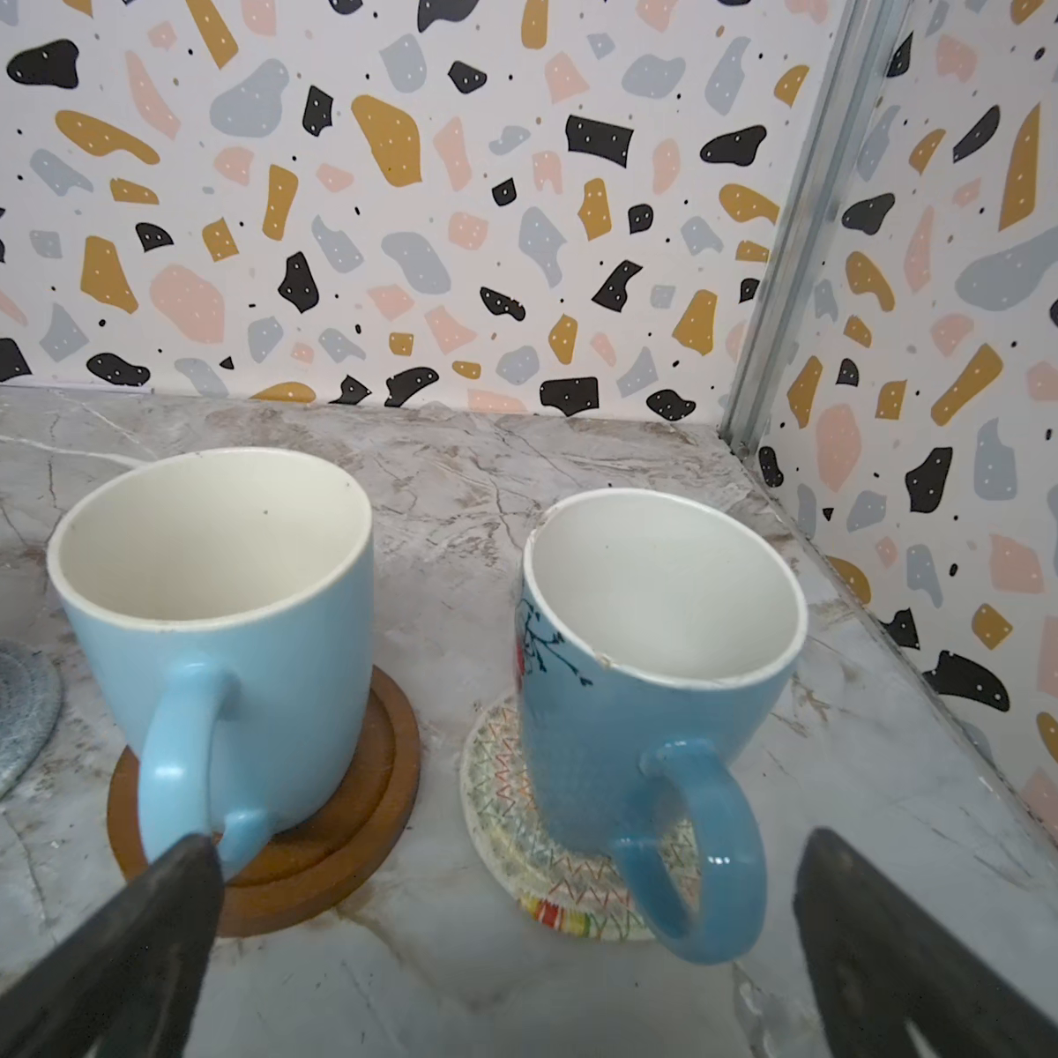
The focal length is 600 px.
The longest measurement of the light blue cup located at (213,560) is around 12 centimeters.
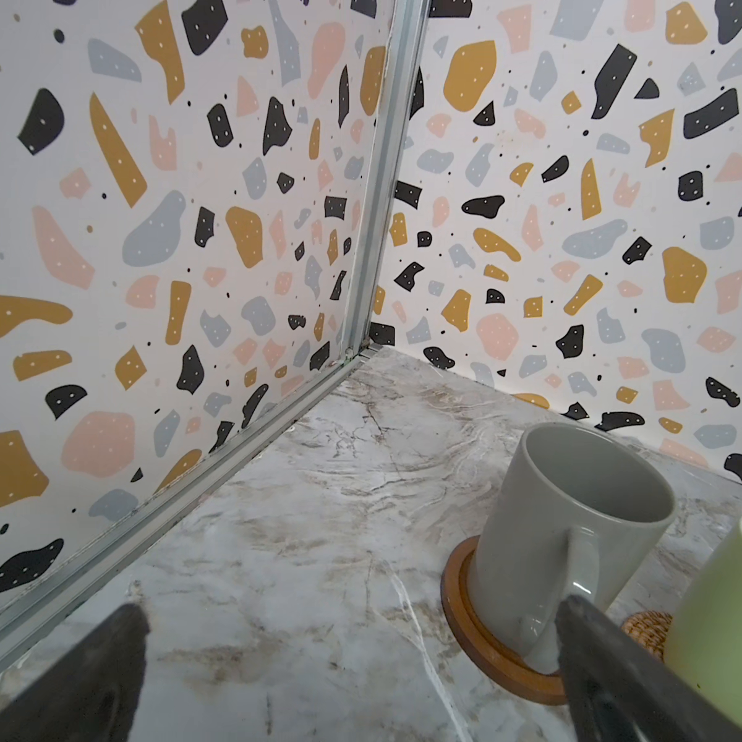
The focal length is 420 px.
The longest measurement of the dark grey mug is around 13 centimeters.
